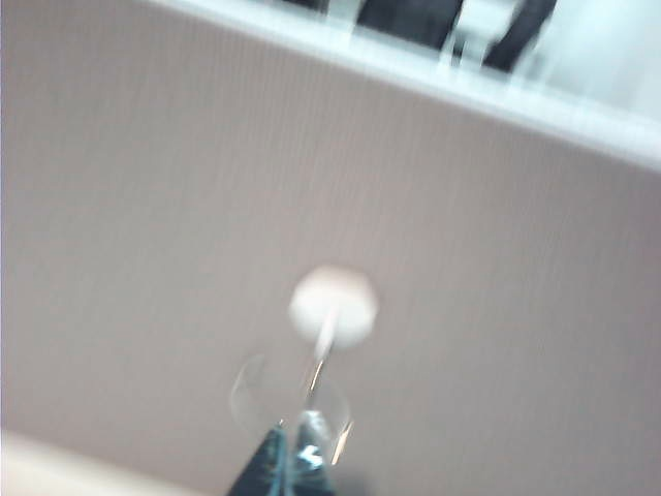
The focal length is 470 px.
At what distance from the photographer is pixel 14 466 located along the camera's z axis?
32.6 centimetres

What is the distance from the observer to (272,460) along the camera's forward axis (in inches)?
3.33

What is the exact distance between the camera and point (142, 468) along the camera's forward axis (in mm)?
311

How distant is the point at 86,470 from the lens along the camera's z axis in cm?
33.6

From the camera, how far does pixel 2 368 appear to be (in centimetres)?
27.4

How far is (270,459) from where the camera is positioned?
0.277 feet

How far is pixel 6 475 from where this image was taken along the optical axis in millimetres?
321

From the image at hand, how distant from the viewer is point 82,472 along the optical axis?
13.16 inches
